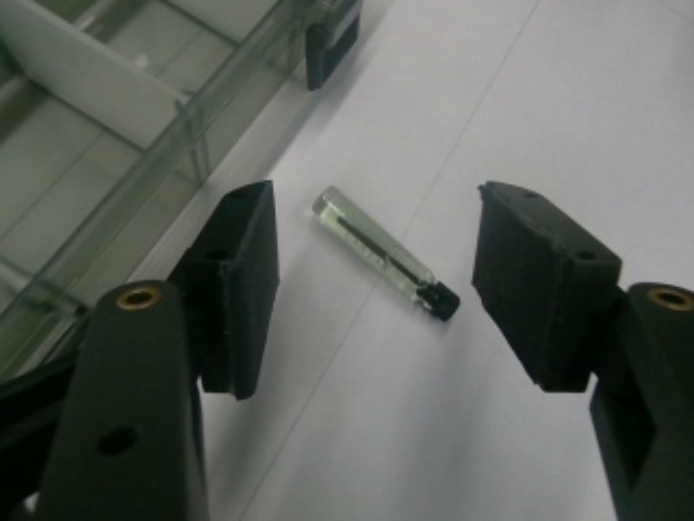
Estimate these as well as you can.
Which one is closer to the lens, pixel column 306, row 485 or pixel column 256, row 363, in this image?
pixel column 256, row 363
Quick check: how far is pixel column 256, row 363 from pixel column 627, row 109? Answer in mm.
~176 millimeters
Pixel column 512, row 77 farther than pixel column 463, row 283 by? Answer in mm.
~29 millimeters
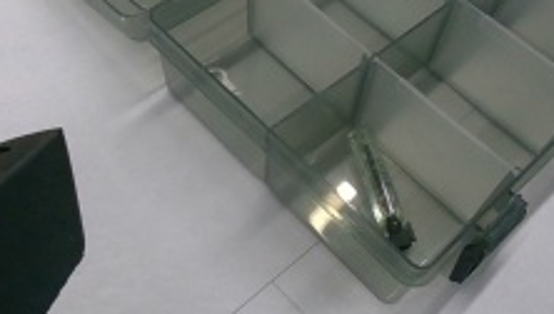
Which one is closer to the lens, pixel column 300, row 193 or pixel column 81, row 105, in this image?
pixel column 300, row 193
Quick check: how far is pixel column 303, row 267 from pixel column 300, row 193? Answer in mm.
~29 millimeters
